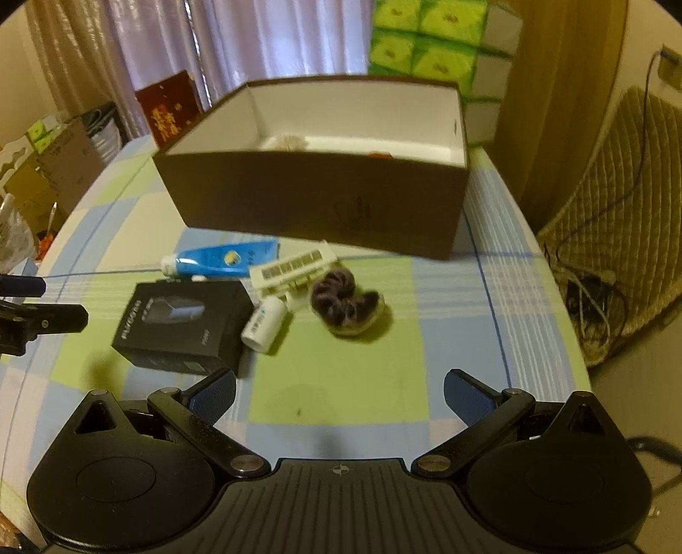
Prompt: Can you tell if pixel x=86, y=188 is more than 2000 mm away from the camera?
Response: no

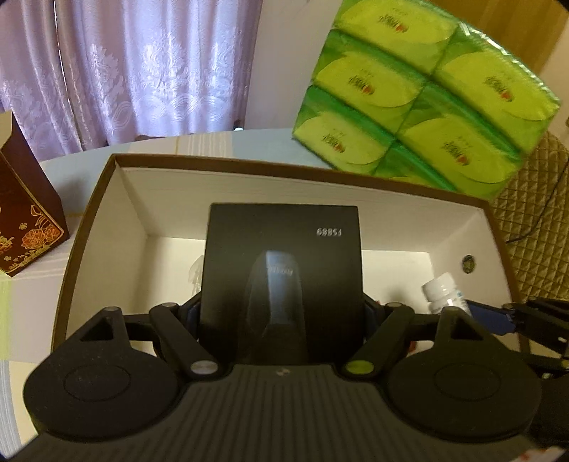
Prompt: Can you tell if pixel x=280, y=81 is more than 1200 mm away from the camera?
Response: no

